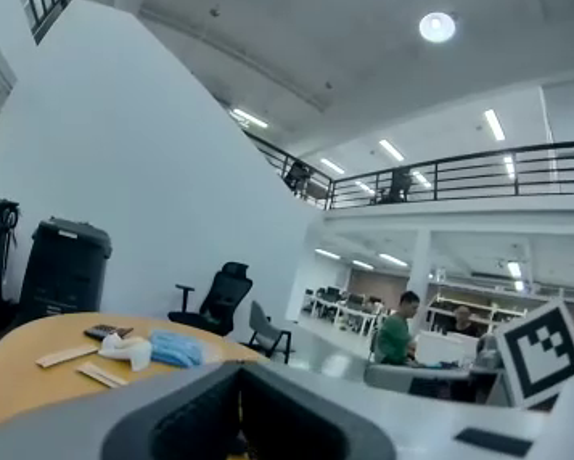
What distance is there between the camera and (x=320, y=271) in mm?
7534

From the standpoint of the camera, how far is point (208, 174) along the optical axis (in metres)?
2.54

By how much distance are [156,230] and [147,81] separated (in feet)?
5.26

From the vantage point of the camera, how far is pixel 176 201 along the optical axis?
2.30 metres

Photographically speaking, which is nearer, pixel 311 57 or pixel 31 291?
pixel 31 291

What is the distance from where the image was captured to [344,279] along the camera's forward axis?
7876 mm

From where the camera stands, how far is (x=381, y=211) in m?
4.13

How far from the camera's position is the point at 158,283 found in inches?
85.75

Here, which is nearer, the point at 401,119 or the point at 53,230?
the point at 53,230

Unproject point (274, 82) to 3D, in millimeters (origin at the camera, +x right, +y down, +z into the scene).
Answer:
(-216, -3523, 5361)

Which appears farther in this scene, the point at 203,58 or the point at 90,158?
the point at 203,58

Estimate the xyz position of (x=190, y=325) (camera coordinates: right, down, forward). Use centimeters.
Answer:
(-85.3, 87.0, 197.0)

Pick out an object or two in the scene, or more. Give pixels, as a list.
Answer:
- table [26, 361]

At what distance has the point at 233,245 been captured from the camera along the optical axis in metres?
2.76

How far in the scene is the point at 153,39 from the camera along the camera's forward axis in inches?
81.25

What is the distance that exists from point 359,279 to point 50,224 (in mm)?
8031

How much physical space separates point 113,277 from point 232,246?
132.7 cm

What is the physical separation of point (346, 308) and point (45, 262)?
7.41m
